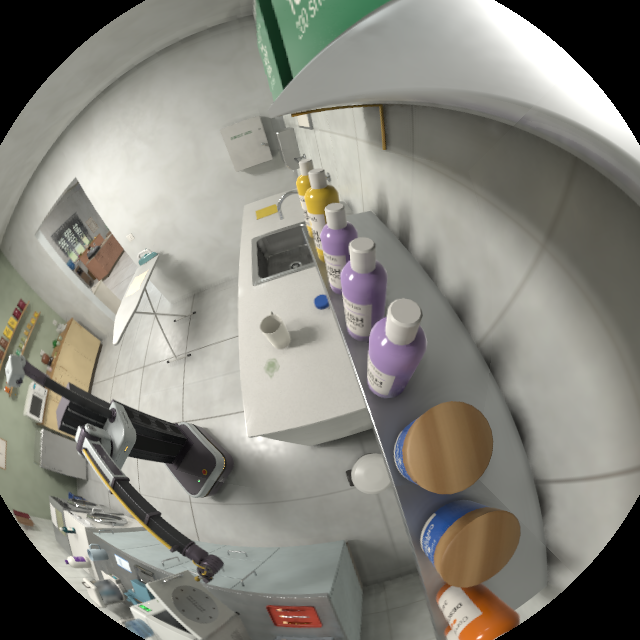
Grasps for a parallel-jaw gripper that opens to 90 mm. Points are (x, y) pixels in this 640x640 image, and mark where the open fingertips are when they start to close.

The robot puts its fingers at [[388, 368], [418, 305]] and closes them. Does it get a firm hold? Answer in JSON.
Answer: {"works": true}

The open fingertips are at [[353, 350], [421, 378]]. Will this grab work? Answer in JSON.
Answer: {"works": false, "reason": "misses"}

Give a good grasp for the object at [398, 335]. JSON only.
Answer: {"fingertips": [[367, 324], [431, 348]]}

